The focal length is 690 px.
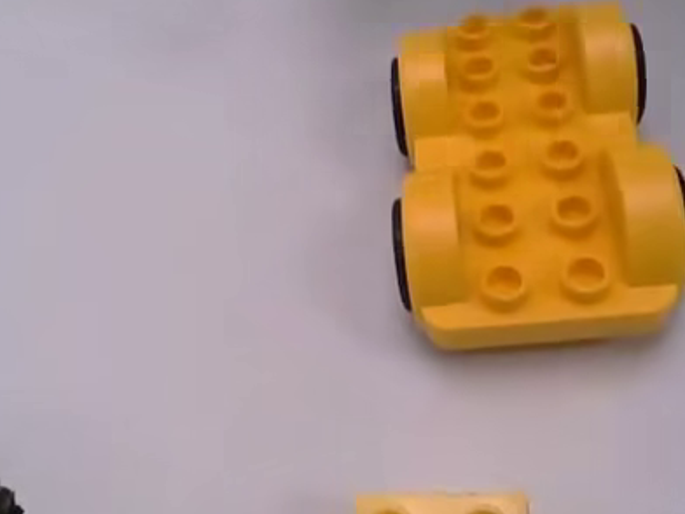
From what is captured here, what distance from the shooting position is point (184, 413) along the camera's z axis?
0.164 meters

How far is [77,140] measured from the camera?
231 millimetres

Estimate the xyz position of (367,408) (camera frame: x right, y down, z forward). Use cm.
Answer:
(0.6, 3.4, 15.4)

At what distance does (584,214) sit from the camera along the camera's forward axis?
145mm

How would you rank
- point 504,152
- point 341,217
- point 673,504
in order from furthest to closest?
point 341,217 → point 504,152 → point 673,504

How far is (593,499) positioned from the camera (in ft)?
0.436

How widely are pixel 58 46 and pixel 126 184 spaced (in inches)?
3.51

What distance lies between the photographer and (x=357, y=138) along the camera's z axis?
202 millimetres

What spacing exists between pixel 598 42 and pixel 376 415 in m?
0.101

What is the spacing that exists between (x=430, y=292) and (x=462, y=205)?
24mm

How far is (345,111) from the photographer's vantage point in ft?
0.690

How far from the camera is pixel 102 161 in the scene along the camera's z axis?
221 millimetres

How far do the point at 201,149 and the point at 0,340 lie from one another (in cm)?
8.0

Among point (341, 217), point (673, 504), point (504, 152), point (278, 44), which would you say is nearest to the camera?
point (673, 504)

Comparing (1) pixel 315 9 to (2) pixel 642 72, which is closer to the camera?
(2) pixel 642 72

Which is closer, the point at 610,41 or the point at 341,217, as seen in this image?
the point at 610,41

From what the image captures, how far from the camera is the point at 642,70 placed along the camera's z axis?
16.6 centimetres

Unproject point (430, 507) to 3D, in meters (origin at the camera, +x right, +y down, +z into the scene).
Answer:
(0.016, 0.044, 0.119)

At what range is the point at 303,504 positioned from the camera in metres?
0.145

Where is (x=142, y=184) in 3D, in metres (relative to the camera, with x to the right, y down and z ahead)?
(-0.062, -0.022, 0.211)

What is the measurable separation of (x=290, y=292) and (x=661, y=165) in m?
0.092

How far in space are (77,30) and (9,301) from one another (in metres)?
0.124

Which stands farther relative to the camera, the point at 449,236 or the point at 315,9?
the point at 315,9
